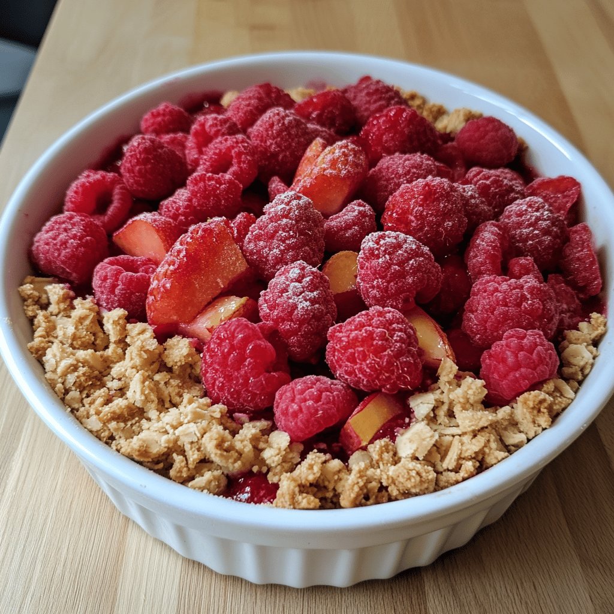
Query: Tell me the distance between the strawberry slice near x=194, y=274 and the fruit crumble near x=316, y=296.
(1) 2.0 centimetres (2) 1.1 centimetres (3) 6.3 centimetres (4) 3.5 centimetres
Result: (4)
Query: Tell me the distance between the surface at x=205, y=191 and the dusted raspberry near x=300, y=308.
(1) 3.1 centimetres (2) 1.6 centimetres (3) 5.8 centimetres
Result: (3)
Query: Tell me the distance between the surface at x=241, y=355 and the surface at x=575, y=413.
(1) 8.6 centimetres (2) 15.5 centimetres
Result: (1)
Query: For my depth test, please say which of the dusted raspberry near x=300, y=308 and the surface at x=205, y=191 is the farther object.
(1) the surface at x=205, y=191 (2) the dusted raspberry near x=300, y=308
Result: (1)
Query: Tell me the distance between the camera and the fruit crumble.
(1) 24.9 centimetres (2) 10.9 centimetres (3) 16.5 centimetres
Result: (1)
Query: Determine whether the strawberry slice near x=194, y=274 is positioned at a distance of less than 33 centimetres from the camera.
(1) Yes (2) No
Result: (1)
